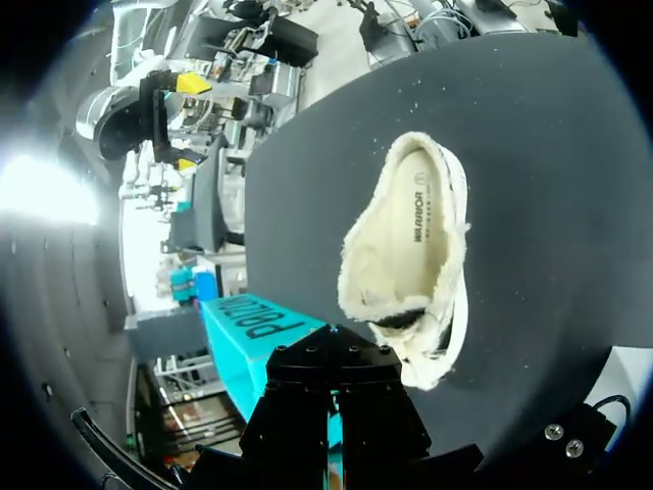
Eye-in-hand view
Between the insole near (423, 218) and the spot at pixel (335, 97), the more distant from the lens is the spot at pixel (335, 97).
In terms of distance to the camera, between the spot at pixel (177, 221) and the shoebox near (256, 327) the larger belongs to the spot at pixel (177, 221).
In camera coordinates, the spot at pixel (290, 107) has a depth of one hundred sixty-one centimetres.
